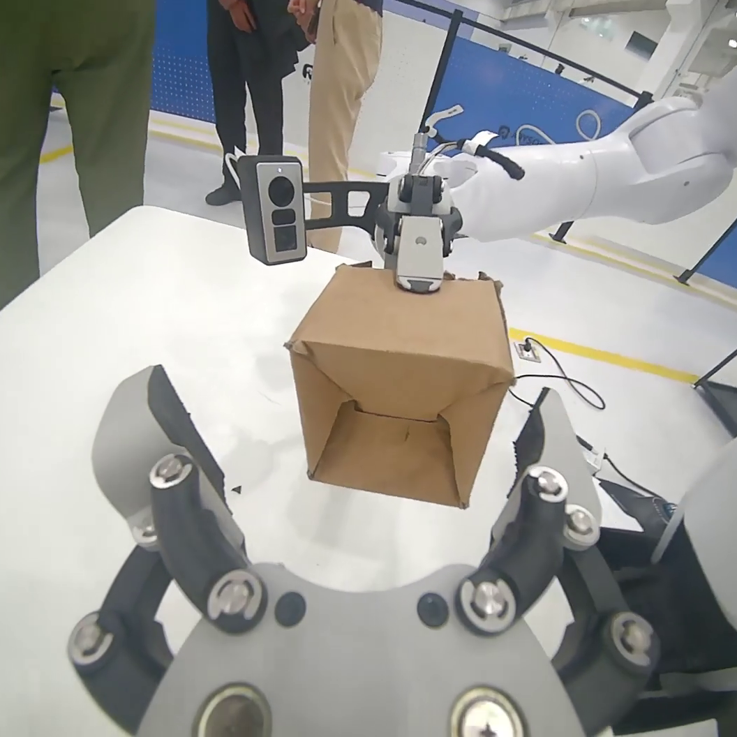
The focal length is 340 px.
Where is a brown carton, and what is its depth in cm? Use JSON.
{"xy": [403, 380], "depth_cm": 12.5}
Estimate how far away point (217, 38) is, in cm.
138.8
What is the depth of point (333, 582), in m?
0.247
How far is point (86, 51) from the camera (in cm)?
57.0
